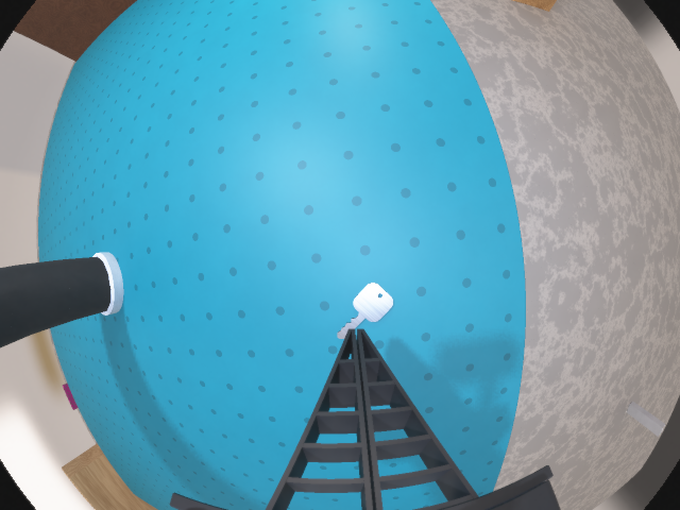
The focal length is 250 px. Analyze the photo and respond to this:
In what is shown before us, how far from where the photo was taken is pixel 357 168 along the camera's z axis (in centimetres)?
19.7

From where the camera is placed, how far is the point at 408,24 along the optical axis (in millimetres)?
181

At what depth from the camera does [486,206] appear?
183mm

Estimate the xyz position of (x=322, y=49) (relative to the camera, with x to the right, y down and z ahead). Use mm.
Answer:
(-18, -215, 195)

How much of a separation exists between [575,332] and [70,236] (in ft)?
6.36

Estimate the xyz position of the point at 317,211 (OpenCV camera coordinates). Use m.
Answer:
(-0.019, -0.036, 0.202)

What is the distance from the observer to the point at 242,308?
21.5cm

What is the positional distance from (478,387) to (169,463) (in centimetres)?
52.3

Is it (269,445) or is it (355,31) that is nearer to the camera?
(355,31)

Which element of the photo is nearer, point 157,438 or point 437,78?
point 437,78

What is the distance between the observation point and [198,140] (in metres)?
0.22

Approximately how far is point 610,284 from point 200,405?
1846 mm

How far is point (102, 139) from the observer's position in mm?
246

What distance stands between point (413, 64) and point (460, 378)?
0.31 m

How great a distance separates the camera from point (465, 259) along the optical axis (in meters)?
0.19

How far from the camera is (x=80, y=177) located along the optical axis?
258mm

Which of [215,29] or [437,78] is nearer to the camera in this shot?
[437,78]
